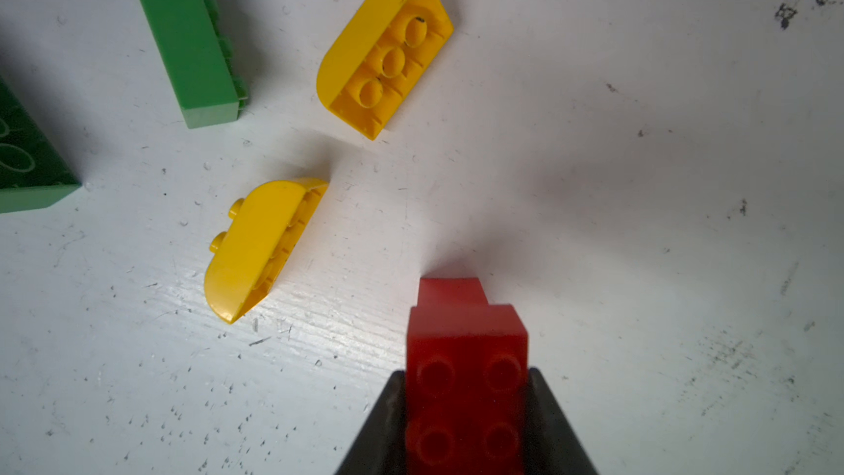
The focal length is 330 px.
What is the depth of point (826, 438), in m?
0.217
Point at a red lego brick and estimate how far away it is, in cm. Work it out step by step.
Position in the image: (465, 339)
Opposite edges: (406, 387), (525, 387)
Size in the image = 525 - 406 = 119 px
Real size ≈ 3.0 cm
Depth = focal length · real size / size in the image = 330 · 3.0 / 119 = 8.3 cm
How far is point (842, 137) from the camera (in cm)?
19.7
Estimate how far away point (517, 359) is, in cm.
8.5
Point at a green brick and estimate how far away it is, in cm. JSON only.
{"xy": [181, 12], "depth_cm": 12.7}
